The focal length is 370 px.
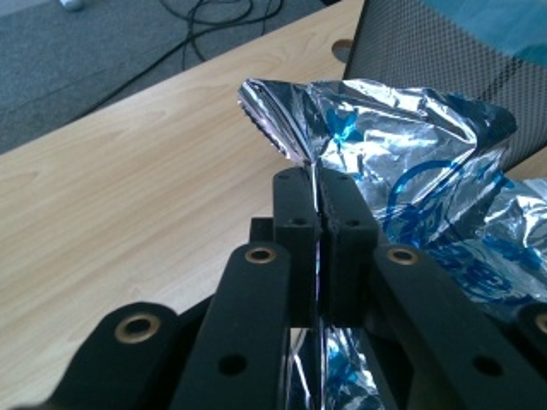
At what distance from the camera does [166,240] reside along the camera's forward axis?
1.190 feet

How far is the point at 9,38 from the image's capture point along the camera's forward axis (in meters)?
1.271

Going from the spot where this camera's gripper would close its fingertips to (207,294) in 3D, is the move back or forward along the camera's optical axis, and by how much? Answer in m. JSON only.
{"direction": "forward", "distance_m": 0.232}

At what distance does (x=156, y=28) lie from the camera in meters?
1.352

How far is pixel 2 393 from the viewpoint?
0.973 feet

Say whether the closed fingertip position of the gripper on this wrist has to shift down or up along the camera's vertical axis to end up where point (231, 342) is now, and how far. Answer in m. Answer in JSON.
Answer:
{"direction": "down", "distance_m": 0.018}

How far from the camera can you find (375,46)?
0.286 m

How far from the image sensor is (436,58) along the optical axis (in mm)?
243

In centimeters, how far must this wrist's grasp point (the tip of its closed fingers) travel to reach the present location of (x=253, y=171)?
29.8

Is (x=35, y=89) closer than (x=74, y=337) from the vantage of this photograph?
No

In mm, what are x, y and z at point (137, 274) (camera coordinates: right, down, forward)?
(-125, 64, 345)

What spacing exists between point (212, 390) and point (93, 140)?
41.3 cm

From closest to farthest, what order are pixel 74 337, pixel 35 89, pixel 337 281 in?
pixel 337 281 → pixel 74 337 → pixel 35 89

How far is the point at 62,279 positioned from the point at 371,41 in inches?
13.17

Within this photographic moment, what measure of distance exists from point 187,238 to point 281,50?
0.285 meters

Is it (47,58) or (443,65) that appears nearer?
(443,65)

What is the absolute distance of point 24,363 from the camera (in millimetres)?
307

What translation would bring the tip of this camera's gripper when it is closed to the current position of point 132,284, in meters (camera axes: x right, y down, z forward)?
(-0.141, 0.070, 0.230)

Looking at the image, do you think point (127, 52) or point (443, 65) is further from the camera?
point (127, 52)

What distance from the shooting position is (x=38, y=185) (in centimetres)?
37.6

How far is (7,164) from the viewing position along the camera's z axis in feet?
1.257

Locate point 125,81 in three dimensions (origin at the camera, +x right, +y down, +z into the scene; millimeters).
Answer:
(-486, -409, 1236)

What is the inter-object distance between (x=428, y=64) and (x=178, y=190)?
0.849 feet

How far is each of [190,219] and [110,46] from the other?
117.9 cm

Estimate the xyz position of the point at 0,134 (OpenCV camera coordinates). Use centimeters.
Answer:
(-80.0, -20.9, 111.0)

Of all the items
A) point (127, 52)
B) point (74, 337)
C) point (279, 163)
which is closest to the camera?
point (74, 337)

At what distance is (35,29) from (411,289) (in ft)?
5.313
